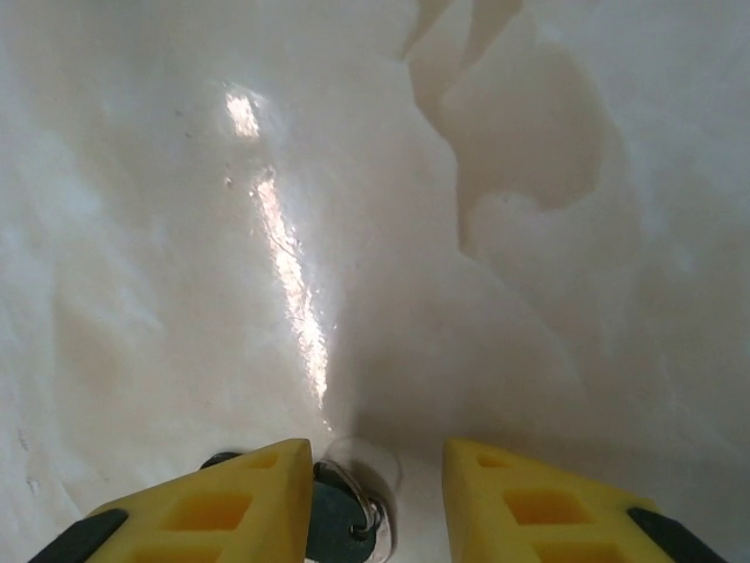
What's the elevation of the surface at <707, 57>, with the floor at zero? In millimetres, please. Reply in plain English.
The surface at <707, 57> is 0 mm above the floor.
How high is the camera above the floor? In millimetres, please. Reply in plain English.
The camera is 83 mm above the floor.
